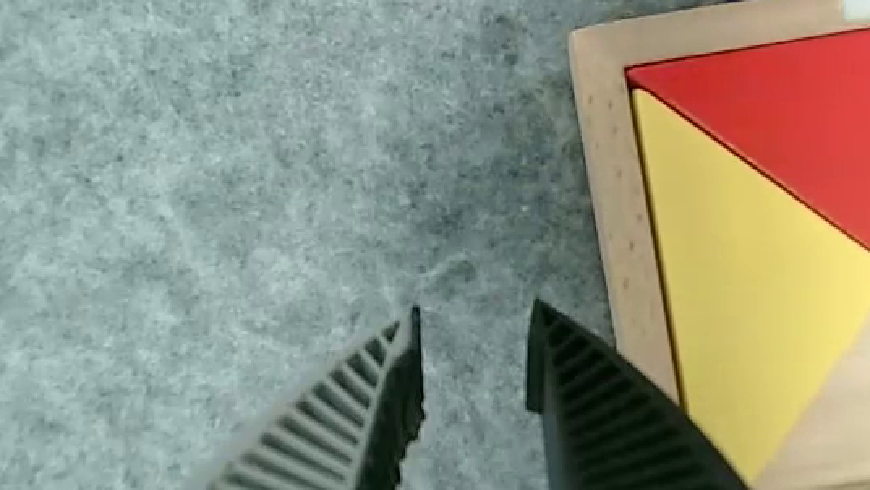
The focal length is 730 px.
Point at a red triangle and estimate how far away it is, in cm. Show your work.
Pixel: (857, 119)
Endpoints: (824, 37), (855, 238)
Span in the image = sqrt((855 - 824)^2 + (238 - 37)^2) = 203 px
Actual span: about 4.3 cm
Distance from the camera = focal length * actual span / span in the image = 730 * 4.3 / 203 = 15.5 cm
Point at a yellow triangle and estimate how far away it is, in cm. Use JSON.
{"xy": [771, 291], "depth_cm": 15.6}
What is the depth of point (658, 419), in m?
0.09
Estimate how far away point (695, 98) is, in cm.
15.6
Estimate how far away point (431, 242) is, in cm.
16.2
